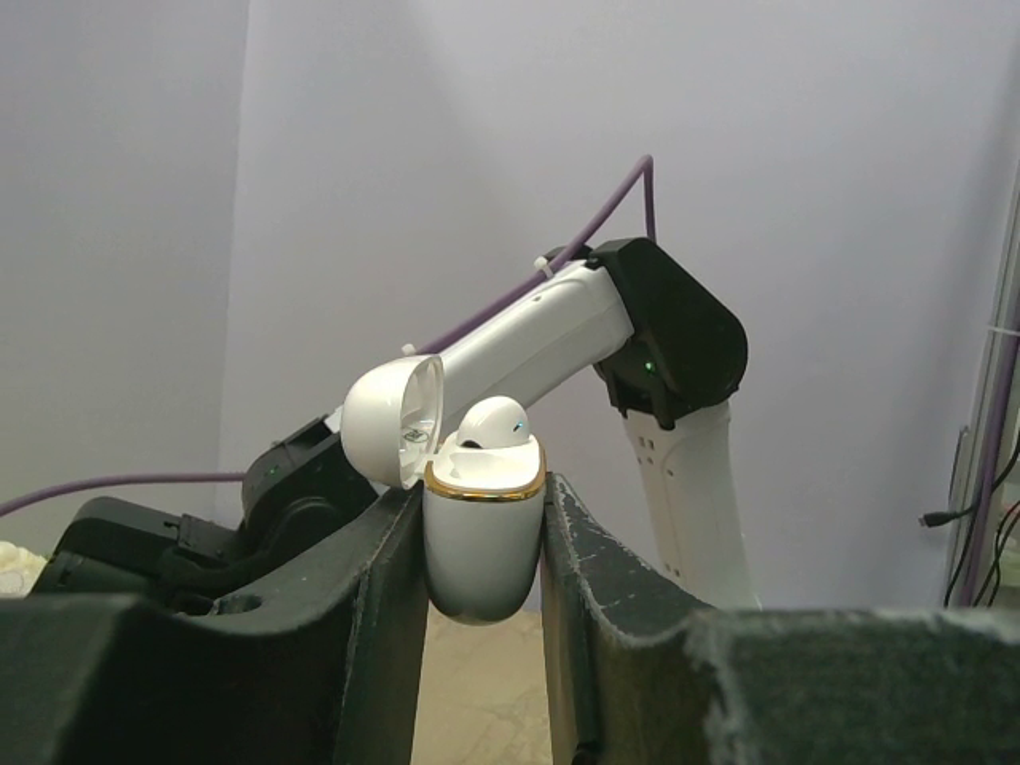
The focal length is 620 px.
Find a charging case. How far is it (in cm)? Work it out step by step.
Location: (483, 501)
Endpoints: (391, 362), (527, 592)
Apparent size = sqrt((527 - 391)^2 + (592 - 362)^2) = 267 px
True size ≈ 5.2 cm
Distance = focal length * true size / apparent size = 620 * 5.2 / 267 = 12.1 cm
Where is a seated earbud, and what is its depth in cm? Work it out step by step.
Location: (494, 423)
Endpoints: (462, 423), (528, 423)
Apparent size = 528 - 462 = 66 px
True size ≈ 1.5 cm
Distance = focal length * true size / apparent size = 620 * 1.5 / 66 = 14.1 cm
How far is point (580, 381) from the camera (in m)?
0.81
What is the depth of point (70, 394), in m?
0.74
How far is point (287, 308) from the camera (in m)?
0.94
